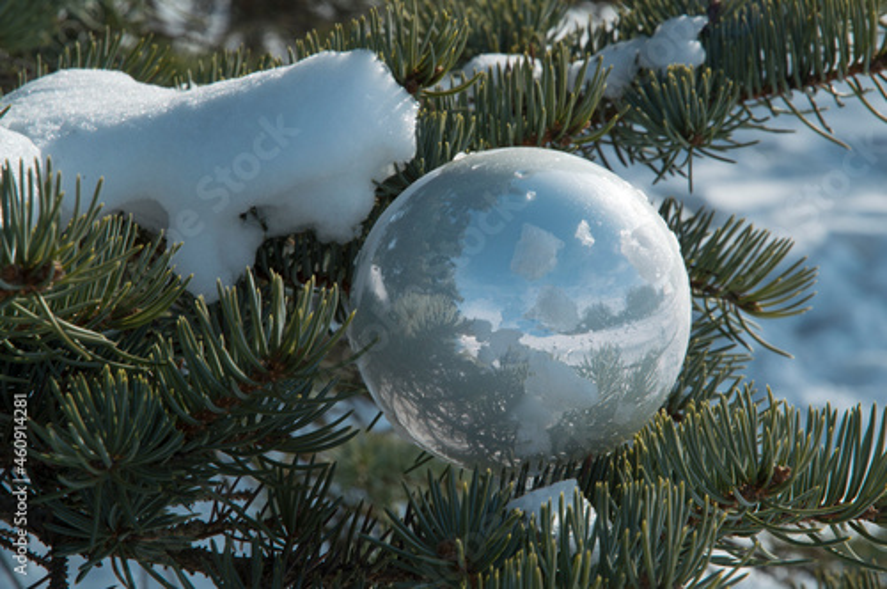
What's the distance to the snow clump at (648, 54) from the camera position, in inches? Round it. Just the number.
16
